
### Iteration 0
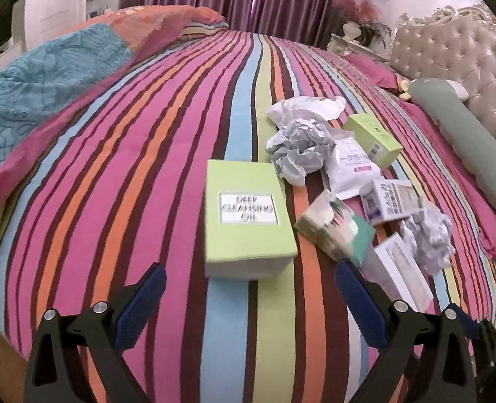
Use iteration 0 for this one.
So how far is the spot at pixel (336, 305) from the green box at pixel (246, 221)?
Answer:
10.9 cm

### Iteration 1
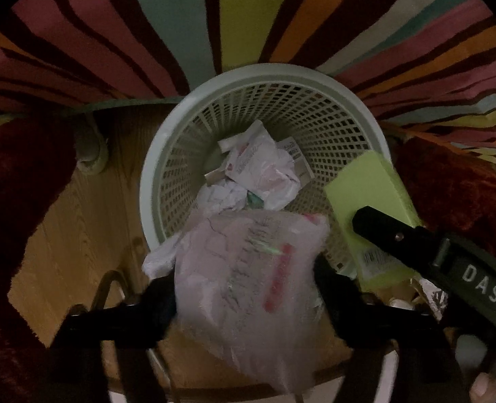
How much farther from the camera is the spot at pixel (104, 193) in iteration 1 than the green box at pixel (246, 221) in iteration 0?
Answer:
23.1 cm
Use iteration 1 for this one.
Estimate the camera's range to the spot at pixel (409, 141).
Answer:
25.9 cm
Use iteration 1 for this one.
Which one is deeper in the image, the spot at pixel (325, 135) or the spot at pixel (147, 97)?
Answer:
the spot at pixel (325, 135)
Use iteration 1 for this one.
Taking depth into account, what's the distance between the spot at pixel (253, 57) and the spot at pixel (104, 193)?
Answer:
39.2 cm
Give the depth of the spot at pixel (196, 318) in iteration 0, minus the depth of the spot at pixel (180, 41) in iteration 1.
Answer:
3.5 cm
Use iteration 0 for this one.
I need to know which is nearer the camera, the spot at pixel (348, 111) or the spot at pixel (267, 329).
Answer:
the spot at pixel (267, 329)
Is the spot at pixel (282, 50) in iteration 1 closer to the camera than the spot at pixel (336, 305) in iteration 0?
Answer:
yes
